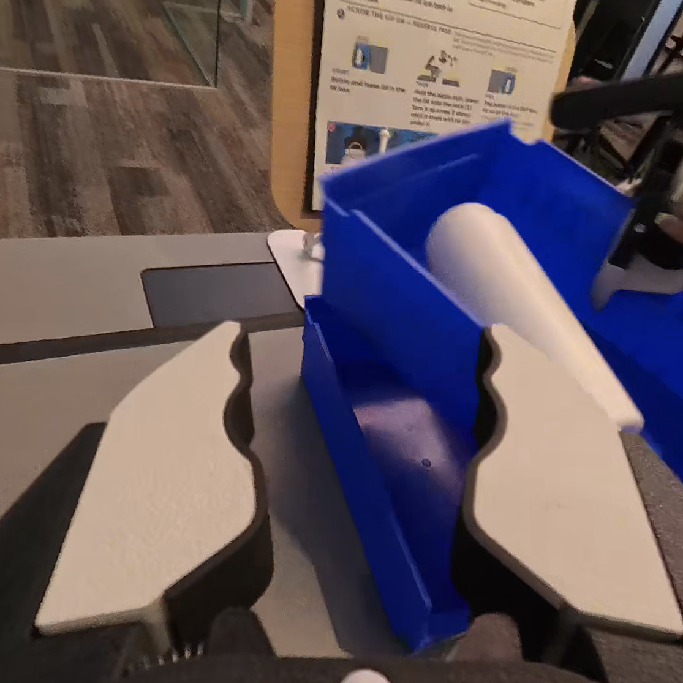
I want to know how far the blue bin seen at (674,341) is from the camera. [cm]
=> 37.8cm
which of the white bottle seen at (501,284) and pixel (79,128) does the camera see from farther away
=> Pixel (79,128)
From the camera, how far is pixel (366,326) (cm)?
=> 35.1cm
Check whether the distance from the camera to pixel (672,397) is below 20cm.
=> No
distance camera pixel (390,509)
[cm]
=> 33.2cm
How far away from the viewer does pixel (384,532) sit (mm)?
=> 343mm
